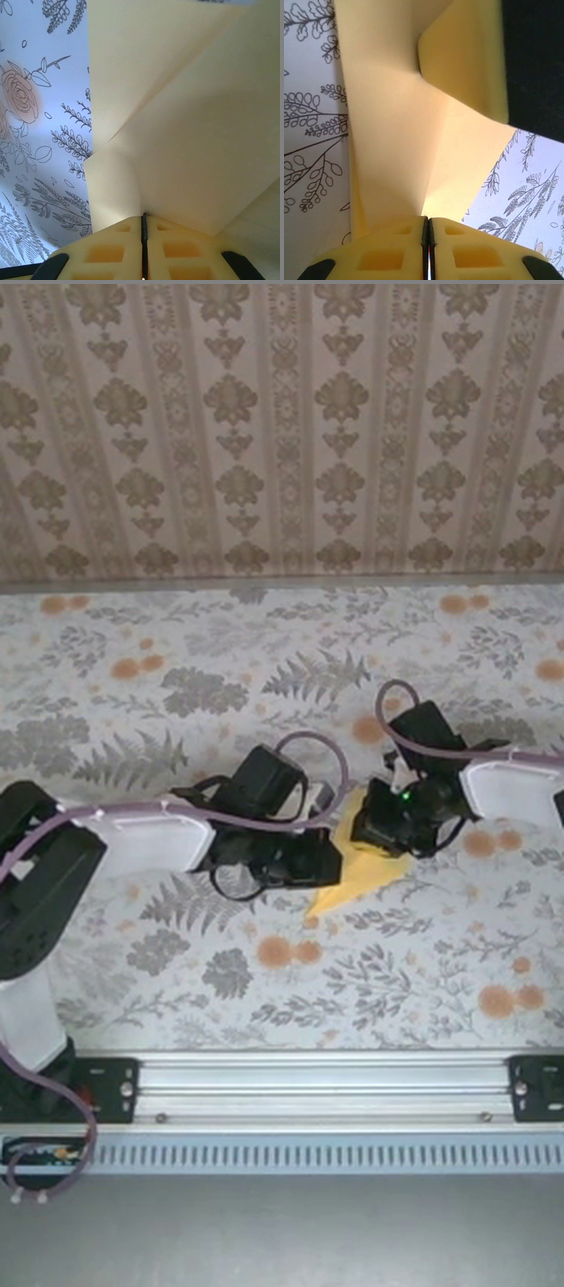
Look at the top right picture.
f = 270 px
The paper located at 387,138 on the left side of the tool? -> Yes
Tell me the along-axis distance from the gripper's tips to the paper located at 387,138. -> 1.1cm
